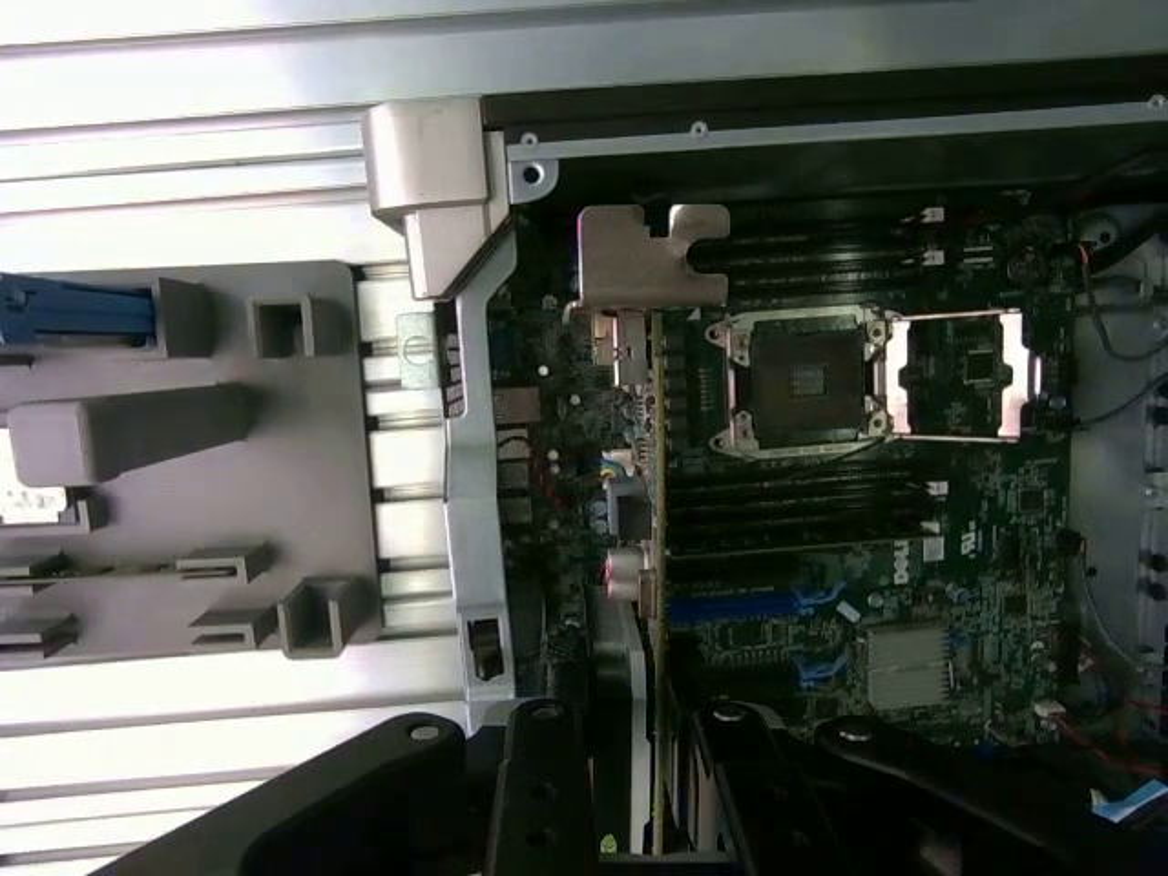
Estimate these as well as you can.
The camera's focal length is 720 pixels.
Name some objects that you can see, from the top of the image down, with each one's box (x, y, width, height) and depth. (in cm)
1. green computer motherboard: [489, 193, 593, 550], 37.5 cm
2. blue plastic part: [0, 274, 157, 73], 25.8 cm
3. CPU processor: [706, 307, 183, 151], 36.8 cm
4. blue plastic part: [668, 582, 179, 44], 38.5 cm
5. blue plastic part: [794, 652, 53, 36], 38.8 cm

